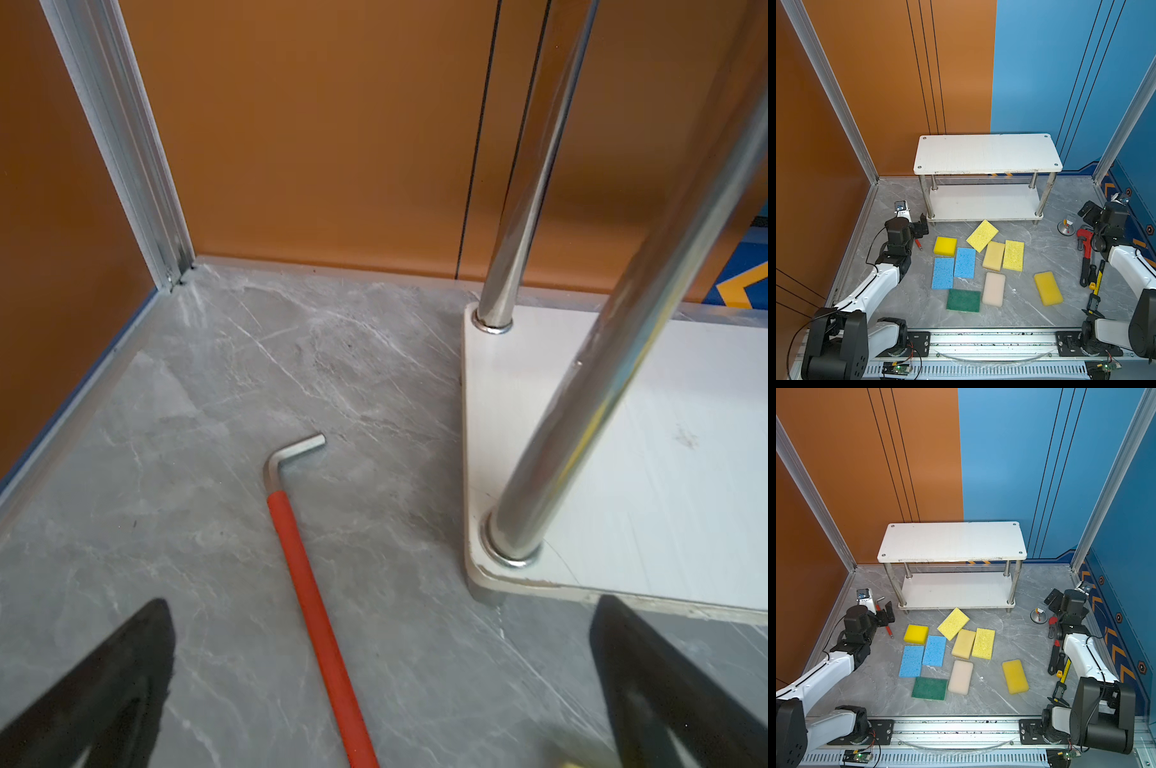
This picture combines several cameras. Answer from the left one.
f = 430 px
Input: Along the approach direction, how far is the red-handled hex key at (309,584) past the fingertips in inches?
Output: 4
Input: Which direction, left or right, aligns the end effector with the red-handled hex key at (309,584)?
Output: left
